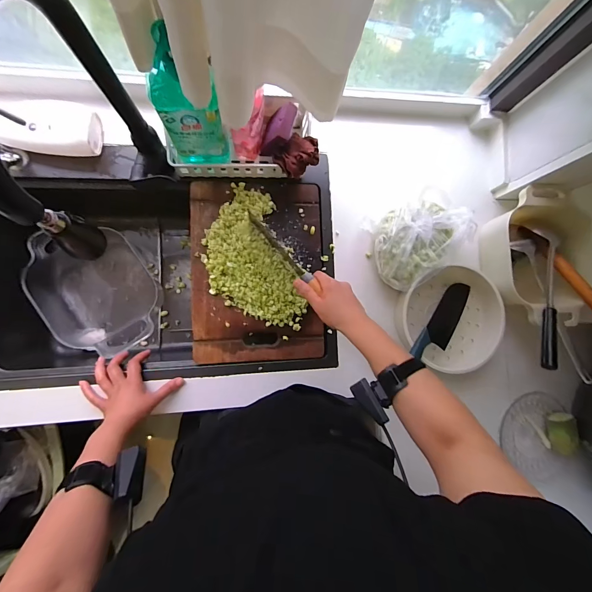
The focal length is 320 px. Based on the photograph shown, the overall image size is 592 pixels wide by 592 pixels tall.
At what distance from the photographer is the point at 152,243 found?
81.7 centimetres

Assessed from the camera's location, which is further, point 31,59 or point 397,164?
point 397,164

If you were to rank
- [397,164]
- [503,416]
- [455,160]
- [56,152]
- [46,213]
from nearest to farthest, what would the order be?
[46,213] → [56,152] → [503,416] → [455,160] → [397,164]

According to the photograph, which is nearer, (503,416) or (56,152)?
(56,152)

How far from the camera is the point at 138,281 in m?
0.800

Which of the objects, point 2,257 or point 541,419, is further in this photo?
point 541,419

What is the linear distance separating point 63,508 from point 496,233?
0.816 meters

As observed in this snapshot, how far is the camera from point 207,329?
63.5 centimetres

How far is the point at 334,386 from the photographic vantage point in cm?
64.6

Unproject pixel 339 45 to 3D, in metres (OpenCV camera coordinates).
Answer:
(0.047, -0.267, 0.332)

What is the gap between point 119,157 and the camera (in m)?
0.659

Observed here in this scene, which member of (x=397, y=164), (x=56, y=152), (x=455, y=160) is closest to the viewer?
(x=56, y=152)

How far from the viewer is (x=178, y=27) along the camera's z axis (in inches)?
12.49

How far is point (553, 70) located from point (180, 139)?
2.249 ft

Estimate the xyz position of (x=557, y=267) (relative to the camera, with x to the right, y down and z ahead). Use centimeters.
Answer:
(57.8, -6.3, 67.1)

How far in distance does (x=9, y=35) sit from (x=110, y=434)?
0.734 meters

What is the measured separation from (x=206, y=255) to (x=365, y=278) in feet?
1.095

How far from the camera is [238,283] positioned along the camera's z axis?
628mm

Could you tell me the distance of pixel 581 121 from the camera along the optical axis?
532 mm

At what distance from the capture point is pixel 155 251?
0.815 meters

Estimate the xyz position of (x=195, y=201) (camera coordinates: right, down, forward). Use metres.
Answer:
(-0.201, -0.191, 0.645)

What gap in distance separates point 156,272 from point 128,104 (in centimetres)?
41.6

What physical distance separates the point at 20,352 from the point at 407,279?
88.8 centimetres
